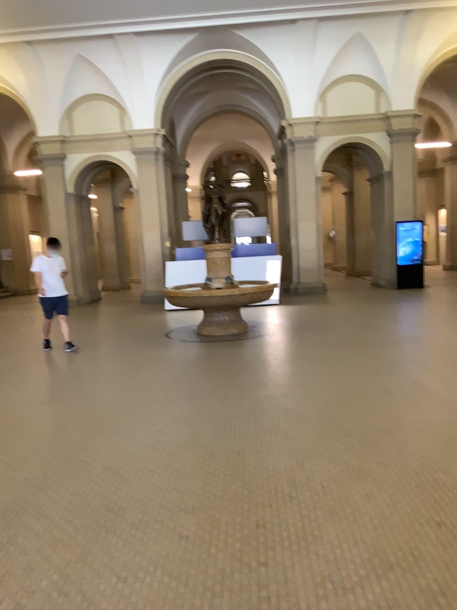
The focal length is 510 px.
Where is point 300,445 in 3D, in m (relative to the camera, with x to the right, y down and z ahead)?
(0.50, 1.01, 3.59)

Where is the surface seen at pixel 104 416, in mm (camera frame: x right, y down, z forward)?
(-1084, 988, 4406)

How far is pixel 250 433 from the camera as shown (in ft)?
12.7

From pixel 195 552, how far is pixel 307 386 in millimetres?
2729

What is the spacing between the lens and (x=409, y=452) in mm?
3361

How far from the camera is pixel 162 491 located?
3.04 m

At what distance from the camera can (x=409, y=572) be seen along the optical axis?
2.20m

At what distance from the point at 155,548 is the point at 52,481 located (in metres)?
1.12

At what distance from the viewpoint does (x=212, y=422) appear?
13.6ft

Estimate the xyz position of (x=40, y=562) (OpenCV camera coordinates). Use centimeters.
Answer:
(-90, 124, 242)

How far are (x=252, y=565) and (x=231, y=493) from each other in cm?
68

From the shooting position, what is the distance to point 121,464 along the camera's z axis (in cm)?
344

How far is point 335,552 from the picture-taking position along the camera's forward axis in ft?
7.70

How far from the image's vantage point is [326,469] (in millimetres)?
3193

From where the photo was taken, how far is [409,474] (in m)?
3.06
